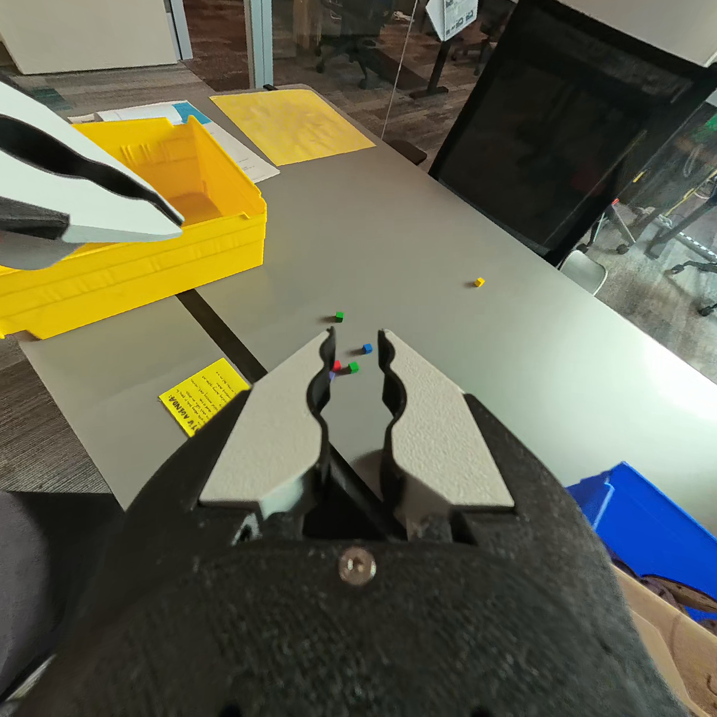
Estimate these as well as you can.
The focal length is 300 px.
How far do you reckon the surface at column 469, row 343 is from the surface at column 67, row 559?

21.3 in.

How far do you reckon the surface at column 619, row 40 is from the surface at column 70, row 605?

49.3 in.

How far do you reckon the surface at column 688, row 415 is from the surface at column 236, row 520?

27.1 in.

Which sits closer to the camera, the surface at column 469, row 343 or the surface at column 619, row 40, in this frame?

The surface at column 469, row 343.

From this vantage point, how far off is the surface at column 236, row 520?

2.4 in.

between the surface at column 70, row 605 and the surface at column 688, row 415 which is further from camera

The surface at column 688, row 415.

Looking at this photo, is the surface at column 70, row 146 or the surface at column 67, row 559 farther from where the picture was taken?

The surface at column 67, row 559.

